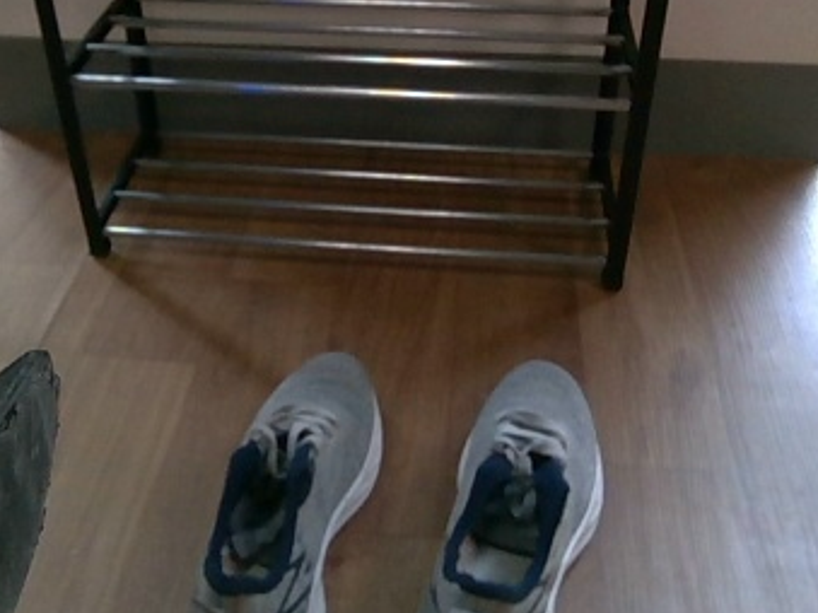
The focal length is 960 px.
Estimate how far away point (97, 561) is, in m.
0.665
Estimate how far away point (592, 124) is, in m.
1.108
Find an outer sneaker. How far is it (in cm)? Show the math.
Position in the image: (532, 471)
Edge pixels: (448, 535), (564, 569)
Span in the image = √((564 - 448)² + (569 - 535)²) = 121 px
True span ≈ 7.3 cm
Depth = focal length × true span / span in the image = 960 × 7.3 / 121 = 57.9 cm
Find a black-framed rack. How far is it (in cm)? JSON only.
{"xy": [290, 189], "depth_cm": 105.4}
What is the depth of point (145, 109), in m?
1.146
